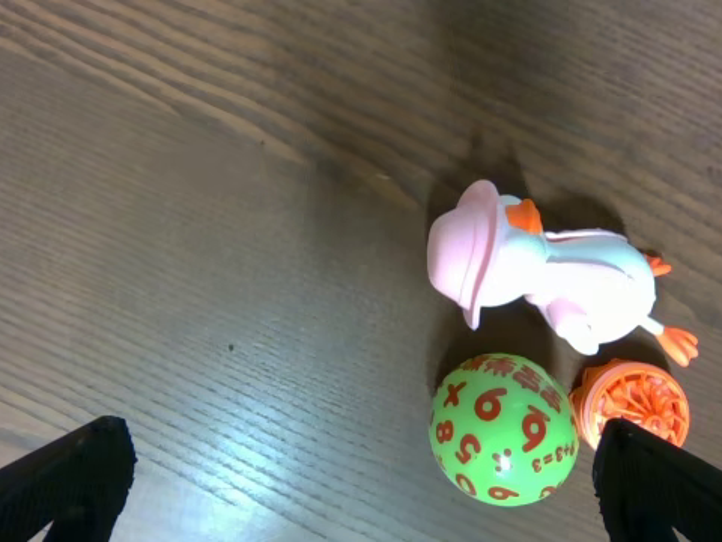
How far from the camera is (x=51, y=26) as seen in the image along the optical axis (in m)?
0.256

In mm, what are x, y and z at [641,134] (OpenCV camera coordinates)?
(152, -74, 265)

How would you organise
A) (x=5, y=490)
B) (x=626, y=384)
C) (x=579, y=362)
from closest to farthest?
(x=5, y=490) → (x=626, y=384) → (x=579, y=362)

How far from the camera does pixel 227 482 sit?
0.257m

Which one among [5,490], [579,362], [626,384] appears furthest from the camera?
[579,362]

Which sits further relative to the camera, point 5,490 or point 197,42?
point 197,42

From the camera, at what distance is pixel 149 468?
0.256 meters

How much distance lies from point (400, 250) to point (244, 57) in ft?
0.435

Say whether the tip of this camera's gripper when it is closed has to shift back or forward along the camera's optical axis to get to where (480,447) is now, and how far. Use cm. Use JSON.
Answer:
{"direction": "forward", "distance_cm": 10.4}

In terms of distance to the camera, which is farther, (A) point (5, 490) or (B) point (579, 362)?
(B) point (579, 362)

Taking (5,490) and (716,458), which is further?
(716,458)

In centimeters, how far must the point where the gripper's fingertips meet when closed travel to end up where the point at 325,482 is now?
18.2

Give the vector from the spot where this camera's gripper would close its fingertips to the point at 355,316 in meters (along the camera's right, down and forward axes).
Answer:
(-0.001, -0.010, 0.165)

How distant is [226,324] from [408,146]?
135 millimetres

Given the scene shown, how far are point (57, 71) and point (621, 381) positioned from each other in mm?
333

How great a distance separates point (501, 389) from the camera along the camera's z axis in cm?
20.5

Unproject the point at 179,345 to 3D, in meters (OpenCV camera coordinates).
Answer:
(-0.096, 0.039, 0.257)

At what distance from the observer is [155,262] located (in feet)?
0.843

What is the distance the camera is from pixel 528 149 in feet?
0.864

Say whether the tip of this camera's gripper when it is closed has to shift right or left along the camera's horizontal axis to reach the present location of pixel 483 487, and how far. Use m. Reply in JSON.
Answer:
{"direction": "right", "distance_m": 0.053}

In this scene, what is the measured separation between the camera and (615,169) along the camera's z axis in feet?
0.868

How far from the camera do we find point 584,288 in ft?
0.719

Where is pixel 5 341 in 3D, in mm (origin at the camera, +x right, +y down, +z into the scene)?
(-189, 37, 254)

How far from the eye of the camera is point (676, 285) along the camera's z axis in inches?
10.43

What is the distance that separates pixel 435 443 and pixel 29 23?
0.983ft

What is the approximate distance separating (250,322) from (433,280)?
3.90 inches

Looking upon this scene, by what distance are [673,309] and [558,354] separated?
6.7cm
